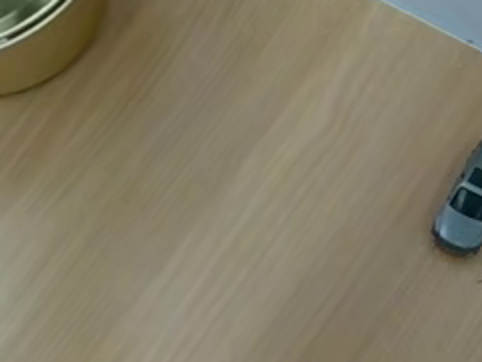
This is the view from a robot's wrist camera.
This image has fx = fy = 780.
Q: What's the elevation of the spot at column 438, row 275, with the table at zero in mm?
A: About 0 millimeters
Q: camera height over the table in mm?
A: About 383 millimeters
